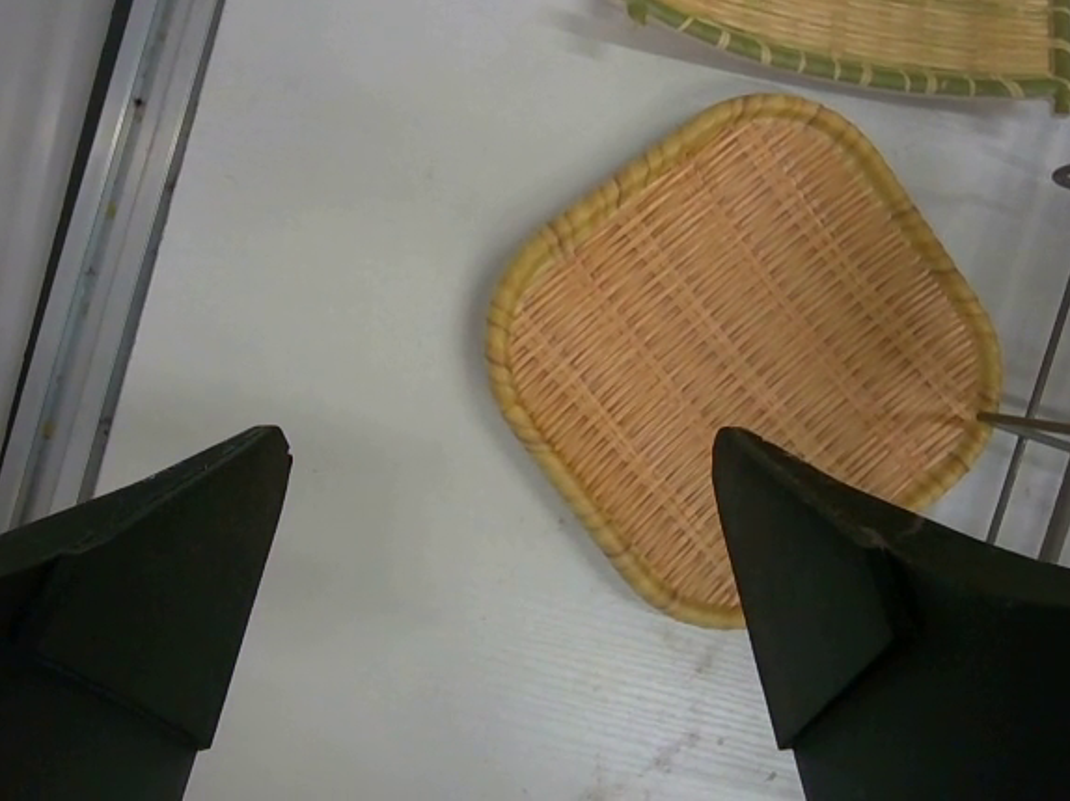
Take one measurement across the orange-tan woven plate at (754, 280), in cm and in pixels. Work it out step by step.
Physical size ≈ 19.6 cm
Edges: (557, 489), (926, 230)
Size in pixels = sqrt((926 - 557)^2 + (489 - 230)^2) = 451 px
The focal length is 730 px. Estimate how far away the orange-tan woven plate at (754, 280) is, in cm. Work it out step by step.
Distance = focal length * physical size / size in pixels = 730 * 19.6 / 451 = 31.7 cm
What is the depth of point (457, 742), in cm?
32.5
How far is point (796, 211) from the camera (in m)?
0.32
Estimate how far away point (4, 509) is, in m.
0.35
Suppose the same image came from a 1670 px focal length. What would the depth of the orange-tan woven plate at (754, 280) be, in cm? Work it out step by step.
Distance = focal length * physical size / size in pixels = 1670 * 19.6 / 451 = 72.6 cm
